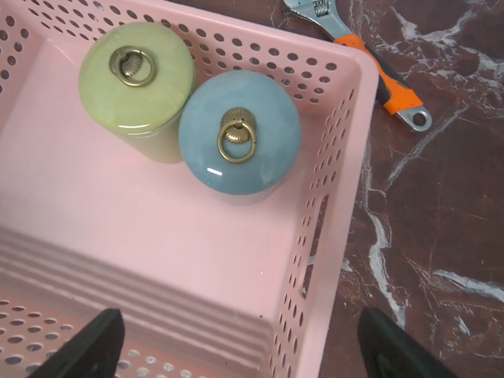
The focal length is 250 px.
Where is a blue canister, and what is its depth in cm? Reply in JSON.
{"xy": [239, 128], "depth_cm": 15.0}
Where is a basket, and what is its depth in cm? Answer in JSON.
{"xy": [43, 229], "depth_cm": 23.9}
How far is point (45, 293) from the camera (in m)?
0.229
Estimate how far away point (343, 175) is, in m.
0.159
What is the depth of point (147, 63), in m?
0.161
